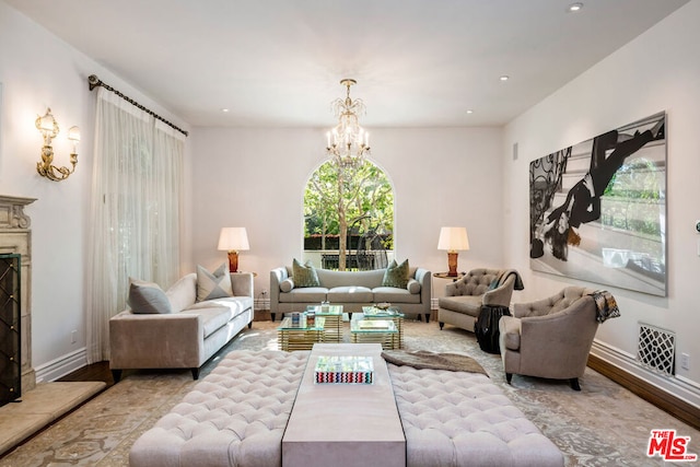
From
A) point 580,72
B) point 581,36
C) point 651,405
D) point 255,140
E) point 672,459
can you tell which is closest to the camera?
point 672,459

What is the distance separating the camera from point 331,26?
3.50 meters

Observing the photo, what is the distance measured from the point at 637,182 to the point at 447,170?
11.3ft

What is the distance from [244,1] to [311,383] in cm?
278

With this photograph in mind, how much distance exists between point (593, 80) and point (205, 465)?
16.0ft

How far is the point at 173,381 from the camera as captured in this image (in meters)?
3.59

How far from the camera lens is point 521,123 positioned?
20.2ft

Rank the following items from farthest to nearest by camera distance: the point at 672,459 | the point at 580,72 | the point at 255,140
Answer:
the point at 255,140
the point at 580,72
the point at 672,459

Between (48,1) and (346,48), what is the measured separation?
2381 millimetres

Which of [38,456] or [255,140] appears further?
[255,140]

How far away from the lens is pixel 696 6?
3.05 m

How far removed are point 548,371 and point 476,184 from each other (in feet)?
13.3

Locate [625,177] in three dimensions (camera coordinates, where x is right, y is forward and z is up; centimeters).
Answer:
(253, 378, 51)

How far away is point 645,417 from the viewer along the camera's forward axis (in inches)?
112

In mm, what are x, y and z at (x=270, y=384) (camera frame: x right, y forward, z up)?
(-476, 2461, -905)

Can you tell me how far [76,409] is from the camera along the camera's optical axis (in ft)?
9.78

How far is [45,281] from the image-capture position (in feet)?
11.6

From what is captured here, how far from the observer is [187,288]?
490cm

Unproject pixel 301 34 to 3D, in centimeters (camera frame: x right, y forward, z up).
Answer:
(-43, 362, 176)

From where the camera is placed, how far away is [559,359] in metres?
3.36

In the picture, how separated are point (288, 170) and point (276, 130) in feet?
2.26

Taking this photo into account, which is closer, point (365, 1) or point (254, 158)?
point (365, 1)

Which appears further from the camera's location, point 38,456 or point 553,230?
point 553,230
